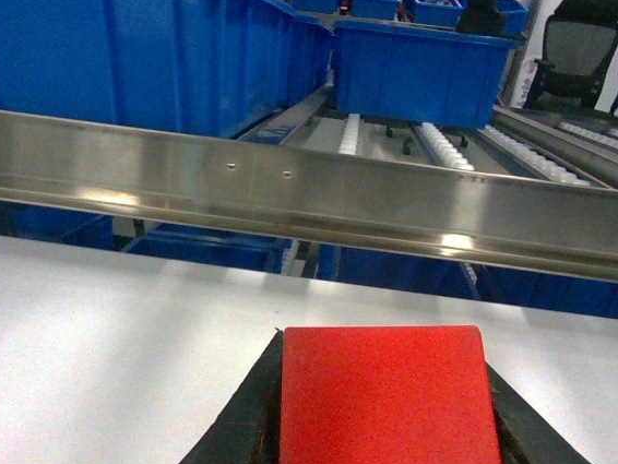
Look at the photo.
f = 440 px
Q1. At what distance from the camera does the block seen at (387, 411) appear? [centimetres] A rough figure will do. Just the number.
A1. 7

Q2. How much larger is the depth of the spot at (455, 63) than that of the spot at (412, 432)? [centimetres] A rough figure will do. Just the number.
A2. 80

Q3. How far does the spot at (545, 445) lie from the point of view of this shot? [centimetres] A rough figure will do. Just the number.
A3. 6

Q4. What distance separates the spot at (545, 445) from the spot at (135, 387)? [centimetres] A rough figure will do. Just the number.
A4. 41

Q5. Depth estimate for the spot at (597, 234), please. [centimetres] A rough figure will do. Just the number.
A5. 44

Q6. depth from camera for the spot at (79, 204)
[centimetres] A rough figure will do. Just the number.
A6. 49

Q7. Estimate the camera's range to the spot at (135, 387). [centimetres] A rough figure will do. Just the number.
A7. 40

